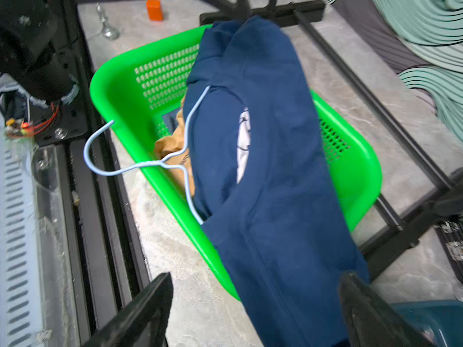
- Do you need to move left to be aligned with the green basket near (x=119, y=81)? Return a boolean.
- true
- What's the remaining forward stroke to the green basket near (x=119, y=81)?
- 0.241 m
